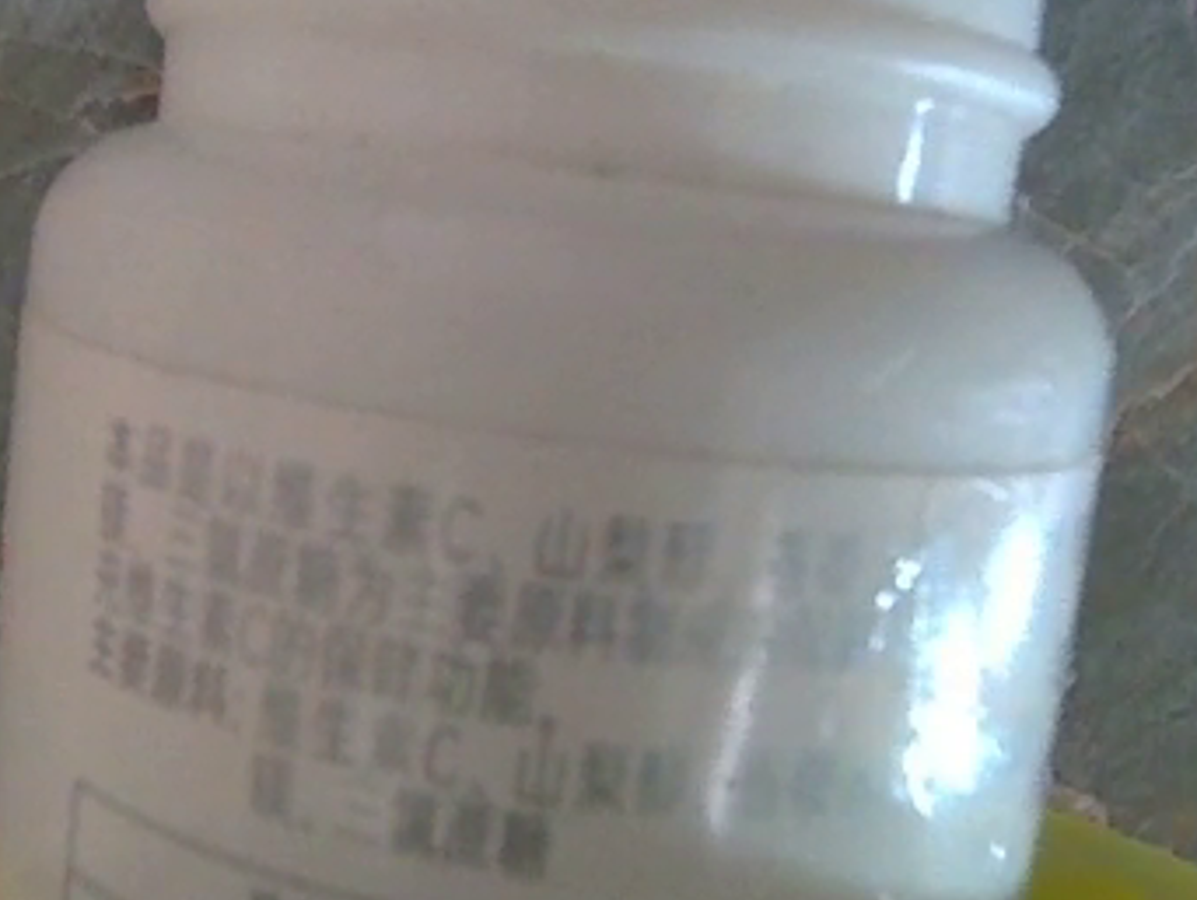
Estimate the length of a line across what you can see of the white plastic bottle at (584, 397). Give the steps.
Real span: about 4.7 cm
Edge pixels: (24, 354), (1099, 438)
Span in pixels = sqrt((1099 - 24)^2 + (438 - 354)^2) = 1078 px
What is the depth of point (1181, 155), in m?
0.10
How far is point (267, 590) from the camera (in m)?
0.05
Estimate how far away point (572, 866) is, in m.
0.05
